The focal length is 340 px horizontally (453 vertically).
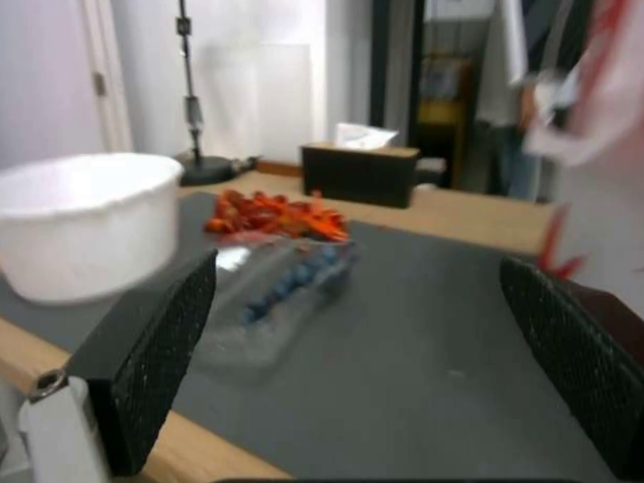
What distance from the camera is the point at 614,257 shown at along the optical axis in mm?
243

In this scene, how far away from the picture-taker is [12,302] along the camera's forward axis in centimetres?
41.6

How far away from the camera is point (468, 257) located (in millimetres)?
483

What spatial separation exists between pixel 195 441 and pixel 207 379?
55 millimetres

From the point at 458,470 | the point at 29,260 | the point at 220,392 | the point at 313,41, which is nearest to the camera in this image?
the point at 458,470

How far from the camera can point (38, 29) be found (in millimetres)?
829

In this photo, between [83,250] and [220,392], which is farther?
[83,250]

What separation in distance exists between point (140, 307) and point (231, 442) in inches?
7.45

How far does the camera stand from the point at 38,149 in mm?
876

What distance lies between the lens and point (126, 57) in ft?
3.517

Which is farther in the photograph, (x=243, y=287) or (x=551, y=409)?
(x=243, y=287)

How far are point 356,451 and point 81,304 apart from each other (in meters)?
0.351

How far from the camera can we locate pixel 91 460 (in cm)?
6.0

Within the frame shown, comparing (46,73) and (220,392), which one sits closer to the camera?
(220,392)

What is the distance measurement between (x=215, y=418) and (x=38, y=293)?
0.910 ft

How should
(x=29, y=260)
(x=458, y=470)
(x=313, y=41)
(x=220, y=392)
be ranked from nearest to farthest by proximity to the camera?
(x=458, y=470)
(x=220, y=392)
(x=29, y=260)
(x=313, y=41)

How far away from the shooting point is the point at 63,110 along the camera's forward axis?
2.927 ft

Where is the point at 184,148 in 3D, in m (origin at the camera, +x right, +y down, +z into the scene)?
(-0.444, -0.225, 1.106)

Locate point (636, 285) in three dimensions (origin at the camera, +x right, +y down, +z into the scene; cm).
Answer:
(21.0, 2.2, 22.2)

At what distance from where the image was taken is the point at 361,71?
1010mm

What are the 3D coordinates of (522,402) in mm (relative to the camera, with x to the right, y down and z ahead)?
(162, 98, 270)

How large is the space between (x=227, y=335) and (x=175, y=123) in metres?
0.897

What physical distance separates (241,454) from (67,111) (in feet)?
3.171
